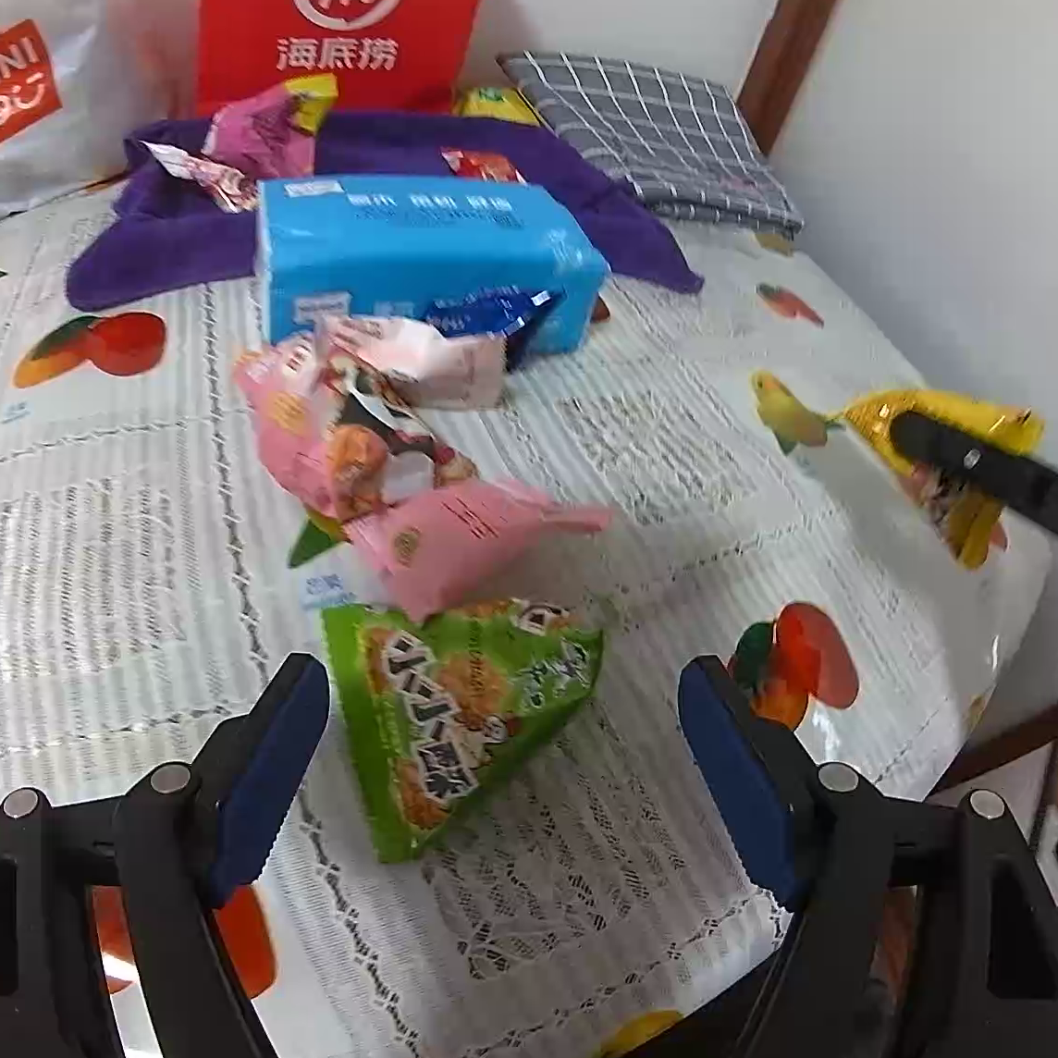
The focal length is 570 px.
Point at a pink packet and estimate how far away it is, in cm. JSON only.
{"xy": [468, 538], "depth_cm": 15.4}
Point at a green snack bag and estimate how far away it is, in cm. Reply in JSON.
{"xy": [459, 714], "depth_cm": 12.7}
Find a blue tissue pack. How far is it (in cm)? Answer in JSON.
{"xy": [422, 261], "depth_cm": 21.0}
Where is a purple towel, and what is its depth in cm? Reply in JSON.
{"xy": [375, 150], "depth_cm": 38.9}
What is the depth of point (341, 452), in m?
0.153
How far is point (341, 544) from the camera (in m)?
0.185
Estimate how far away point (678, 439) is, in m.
0.262
